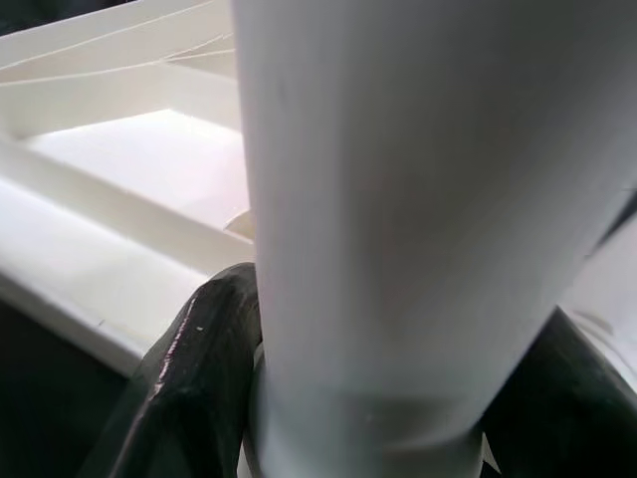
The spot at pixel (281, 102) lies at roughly 5.2 centimetres from the camera.
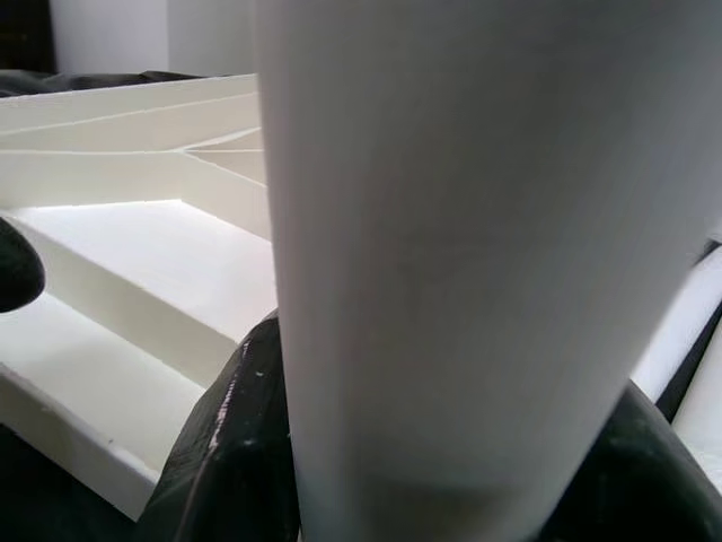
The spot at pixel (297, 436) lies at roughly 6.0 centimetres from the camera.
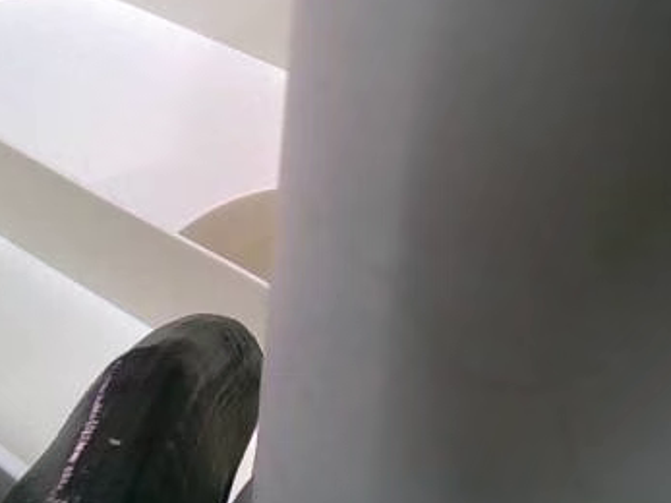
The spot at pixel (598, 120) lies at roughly 4.9 centimetres from the camera.
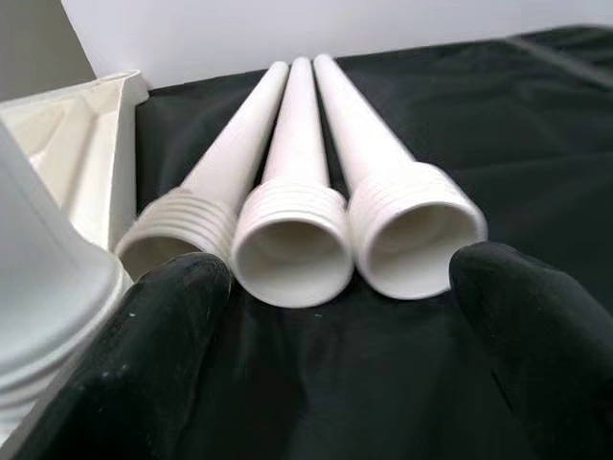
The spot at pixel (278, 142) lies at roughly 23.8 centimetres from the camera.
